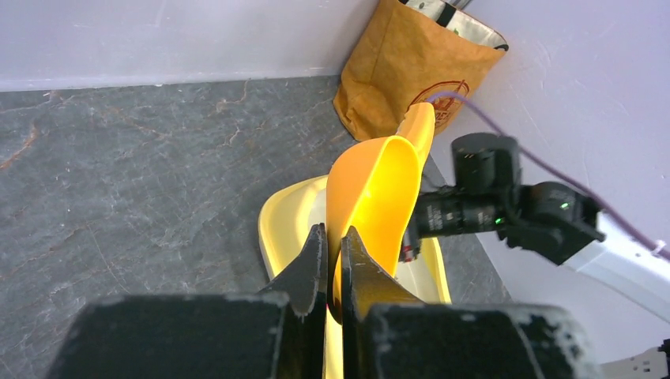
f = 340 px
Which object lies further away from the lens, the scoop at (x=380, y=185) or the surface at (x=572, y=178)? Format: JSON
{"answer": "surface at (x=572, y=178)"}
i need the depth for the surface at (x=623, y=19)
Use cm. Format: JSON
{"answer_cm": 59.7}
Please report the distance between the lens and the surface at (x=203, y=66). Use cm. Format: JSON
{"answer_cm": 60.4}
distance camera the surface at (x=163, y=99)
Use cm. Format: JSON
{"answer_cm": 56.8}
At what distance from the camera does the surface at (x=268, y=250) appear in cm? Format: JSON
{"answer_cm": 46.4}
